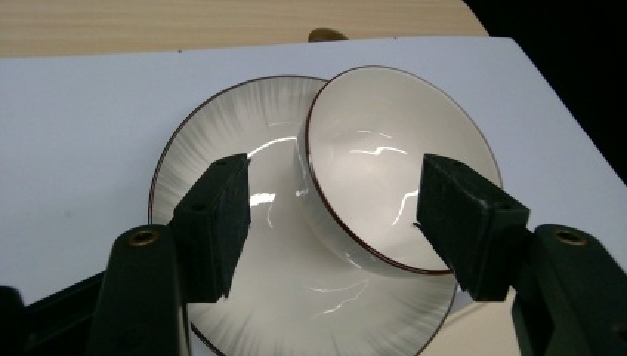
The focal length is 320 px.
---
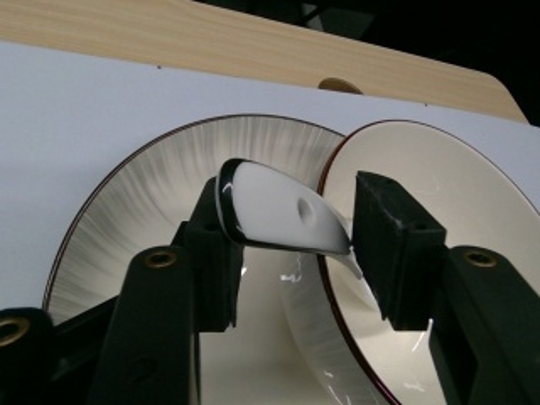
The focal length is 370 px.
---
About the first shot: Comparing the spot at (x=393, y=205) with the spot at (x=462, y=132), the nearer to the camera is the spot at (x=462, y=132).
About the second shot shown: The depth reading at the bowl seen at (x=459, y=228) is one hundred sixty millimetres.
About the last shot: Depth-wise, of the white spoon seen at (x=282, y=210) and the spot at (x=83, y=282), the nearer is the white spoon seen at (x=282, y=210).
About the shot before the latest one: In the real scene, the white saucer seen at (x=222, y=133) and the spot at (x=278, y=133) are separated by thirty-nine millimetres, point to point.
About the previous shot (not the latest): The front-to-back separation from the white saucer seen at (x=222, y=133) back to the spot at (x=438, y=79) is one hundred fourteen millimetres.
